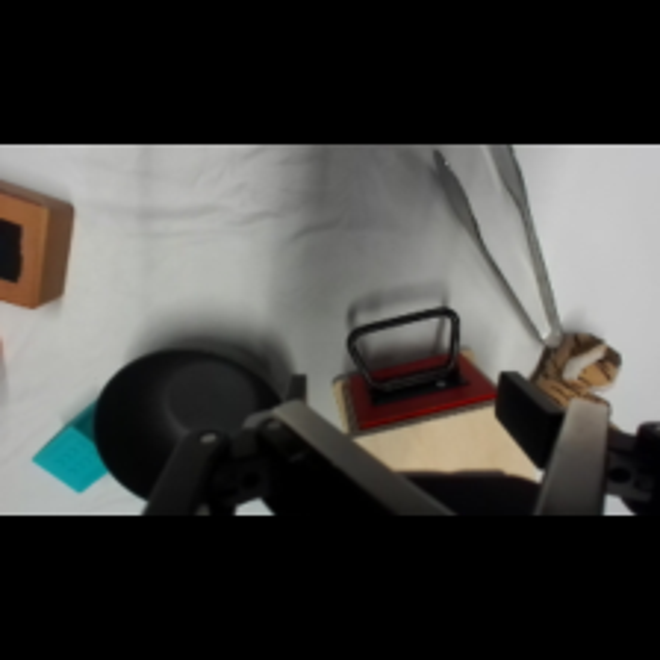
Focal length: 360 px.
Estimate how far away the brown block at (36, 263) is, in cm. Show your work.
Actual size ≈ 8.8 cm
Edge pixels: (36, 195), (36, 304)
Size in the image = 304 - 195 = 109 px
Depth = focal length * actual size / size in the image = 360 * 8.8 / 109 = 29.1 cm
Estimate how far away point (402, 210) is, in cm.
33.7
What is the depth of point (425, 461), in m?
0.303
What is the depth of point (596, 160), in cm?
33.6
